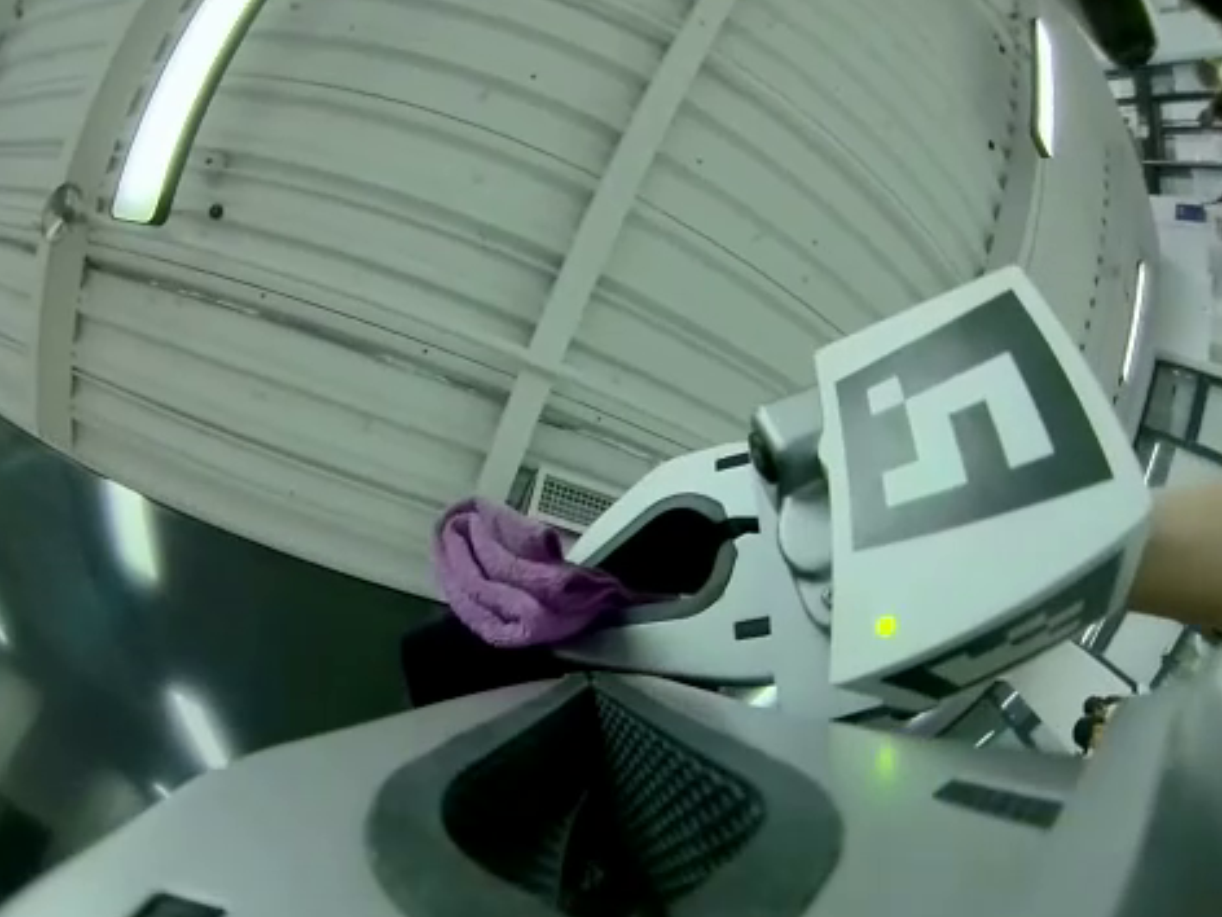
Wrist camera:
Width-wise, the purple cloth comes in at four centimetres.
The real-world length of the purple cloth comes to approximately seven centimetres.
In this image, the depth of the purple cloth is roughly thirteen centimetres.
